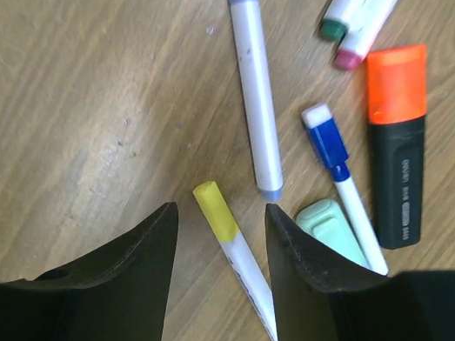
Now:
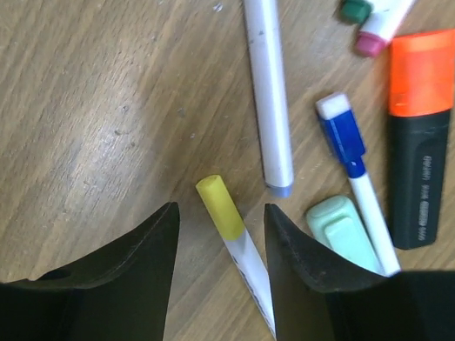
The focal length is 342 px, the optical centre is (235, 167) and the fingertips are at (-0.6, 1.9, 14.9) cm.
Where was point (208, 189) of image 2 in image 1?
[204, 194]
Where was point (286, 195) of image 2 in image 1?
[276, 198]
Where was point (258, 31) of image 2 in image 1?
[246, 50]
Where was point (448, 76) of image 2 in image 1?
[419, 87]
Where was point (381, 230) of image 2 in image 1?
[367, 230]
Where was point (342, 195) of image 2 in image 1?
[329, 198]
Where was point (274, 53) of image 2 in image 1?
[261, 69]
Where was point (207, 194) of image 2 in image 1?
[203, 199]
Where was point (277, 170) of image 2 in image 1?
[267, 175]
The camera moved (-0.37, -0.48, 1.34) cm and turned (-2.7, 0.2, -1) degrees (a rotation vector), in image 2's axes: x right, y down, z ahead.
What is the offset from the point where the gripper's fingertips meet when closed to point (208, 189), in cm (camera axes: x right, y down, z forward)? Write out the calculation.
In image 1: (204, 194)
Lens distortion: small
With the camera's turn undone = (204, 194) rotated by (2.7, -0.2, 1) degrees = (203, 177)
Shift in y = 177 - 189 = -12 px
Pixels from centre = 177 - 167 = 10 px
Depth = (focal length * move down - pixels from centre * move ahead) / shift = (342 * (-0.48) - 10 * 1.34) / (-12) = (-164.16 - 13.4) / (-12) = -177.56 / (-12) = 14.8 cm
Right of the camera = (x - centre x) * depth / focal length = (208 - 235) * 14.8 / 342 = -1.2 cm
Down from the camera = (y - centre y) * depth / focal length = (189 - 167) * 14.8 / 342 = 1.0 cm
Offset = (right, down, depth) - fingertips = (-1.2, 1.0, 14.8) - (-0.6, 1.9, 14.9) = (-0.6, -0.9, -0.1) cm
Is that point where the fingertips would close? maybe
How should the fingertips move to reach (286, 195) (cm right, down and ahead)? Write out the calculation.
In image 1: (276, 198)
Lens distortion: small, but there's too little parallax to triangulate reliably
Estimated depth ≈ 15.8 cm
Right of the camera = (x - centre x) * depth / focal length = (286 - 235) * 15.8 / 342 = 2.4 cm
Down from the camera = (y - centre y) * depth / focal length = (195 - 167) * 15.8 / 342 = 1.3 cm
Offset = (right, down, depth) - fingertips = (2.4, 1.3, 15.8) - (-0.6, 1.9, 14.9) = (3.0, -0.6, 0.9) cm
Is that point where the fingertips would close? maybe
